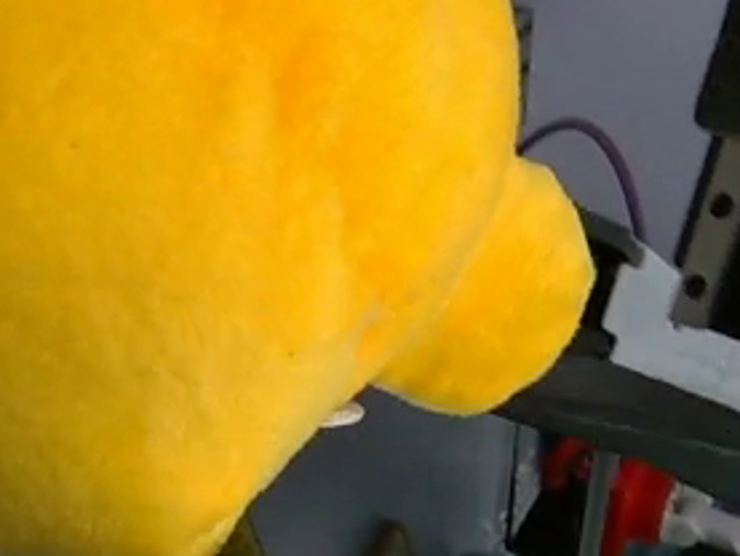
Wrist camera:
Which one's further back, the surface at <559, 386> or the surface at <420, 311>?
A) the surface at <420, 311> B) the surface at <559, 386>
=> B)
Guess how far the surface at <719, 89> is from the lens.
A) 252 mm B) 176 mm
=> A)
How far does the camera sit from the surface at <142, 183>?
A) 93 mm B) 62 mm
=> A)
What's the camera's distance to the surface at <487, 94>?
A) 158 mm B) 112 mm
=> B)
Give me the range from the camera to the surface at <348, 362>.
A) 33 mm B) 108 mm C) 60 mm D) 195 mm
=> B)
